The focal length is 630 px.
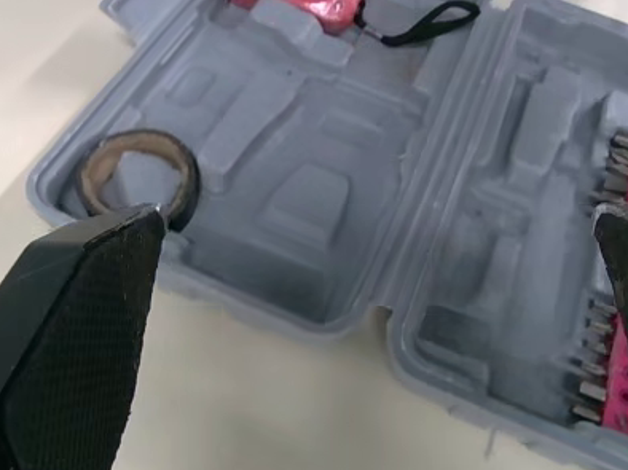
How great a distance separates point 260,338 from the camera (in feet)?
0.68

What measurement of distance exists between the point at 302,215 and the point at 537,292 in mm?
88

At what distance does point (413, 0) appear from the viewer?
299mm

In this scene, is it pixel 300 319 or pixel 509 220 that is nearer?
pixel 300 319

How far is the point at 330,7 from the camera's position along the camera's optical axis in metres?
0.27

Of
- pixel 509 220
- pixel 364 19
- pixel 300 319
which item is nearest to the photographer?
pixel 300 319

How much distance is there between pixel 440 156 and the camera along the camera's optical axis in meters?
0.23

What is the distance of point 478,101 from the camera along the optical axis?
0.25 meters

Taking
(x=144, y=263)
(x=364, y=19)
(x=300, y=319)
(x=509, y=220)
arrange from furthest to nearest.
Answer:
1. (x=364, y=19)
2. (x=509, y=220)
3. (x=300, y=319)
4. (x=144, y=263)

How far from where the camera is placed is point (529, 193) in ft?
0.79

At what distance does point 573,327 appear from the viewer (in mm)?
218

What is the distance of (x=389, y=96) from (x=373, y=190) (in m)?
0.05

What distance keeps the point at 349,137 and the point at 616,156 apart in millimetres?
109

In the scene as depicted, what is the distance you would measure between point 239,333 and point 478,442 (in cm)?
8.2

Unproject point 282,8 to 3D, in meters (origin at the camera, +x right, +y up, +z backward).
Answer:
(-0.014, 0.100, -0.267)

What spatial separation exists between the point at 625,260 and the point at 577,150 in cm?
17.4

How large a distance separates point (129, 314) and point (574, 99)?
0.23 meters

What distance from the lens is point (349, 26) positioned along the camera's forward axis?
11.04 inches

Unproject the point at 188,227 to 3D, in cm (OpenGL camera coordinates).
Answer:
(-4.4, 0.3, -22.0)

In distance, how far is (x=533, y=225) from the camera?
9.25 inches

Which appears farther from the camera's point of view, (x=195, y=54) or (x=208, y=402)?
(x=195, y=54)

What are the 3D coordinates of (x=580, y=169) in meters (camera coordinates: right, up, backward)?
(0.108, 0.027, -0.250)

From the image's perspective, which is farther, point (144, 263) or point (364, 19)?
point (364, 19)
